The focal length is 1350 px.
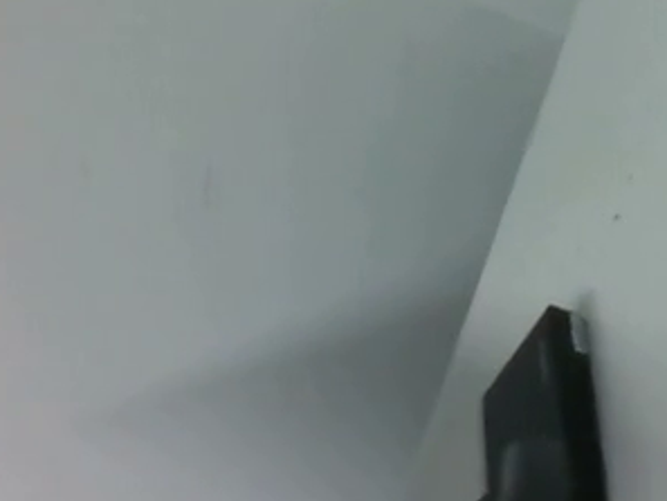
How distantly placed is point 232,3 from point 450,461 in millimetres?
531

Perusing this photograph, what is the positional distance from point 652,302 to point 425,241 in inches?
22.19

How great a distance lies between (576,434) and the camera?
989mm

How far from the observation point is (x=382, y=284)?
4.853ft

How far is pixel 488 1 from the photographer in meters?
1.429

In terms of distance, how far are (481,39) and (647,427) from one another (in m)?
0.724

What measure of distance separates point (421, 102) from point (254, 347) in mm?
328

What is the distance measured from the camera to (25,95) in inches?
53.79

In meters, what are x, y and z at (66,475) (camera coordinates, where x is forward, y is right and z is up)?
(1.364, -0.259, -0.218)

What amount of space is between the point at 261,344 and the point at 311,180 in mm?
182

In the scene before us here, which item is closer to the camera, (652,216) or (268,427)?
(652,216)

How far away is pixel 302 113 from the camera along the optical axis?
1.457 meters

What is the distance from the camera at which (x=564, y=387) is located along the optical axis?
102.6 cm

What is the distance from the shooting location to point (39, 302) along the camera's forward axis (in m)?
1.361

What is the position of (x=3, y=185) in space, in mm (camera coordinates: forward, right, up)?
(1355, -322, 65)

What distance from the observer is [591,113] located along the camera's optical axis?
118.0cm

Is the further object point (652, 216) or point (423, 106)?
point (423, 106)

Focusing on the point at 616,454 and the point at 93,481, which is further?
the point at 93,481

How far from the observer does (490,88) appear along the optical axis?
5.017 ft

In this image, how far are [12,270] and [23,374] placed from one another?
101 millimetres

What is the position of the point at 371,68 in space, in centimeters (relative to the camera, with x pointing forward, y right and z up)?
(148.5, 4.2, 20.1)

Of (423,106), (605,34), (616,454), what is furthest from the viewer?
(423,106)

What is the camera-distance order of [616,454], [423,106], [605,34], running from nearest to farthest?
[616,454]
[605,34]
[423,106]
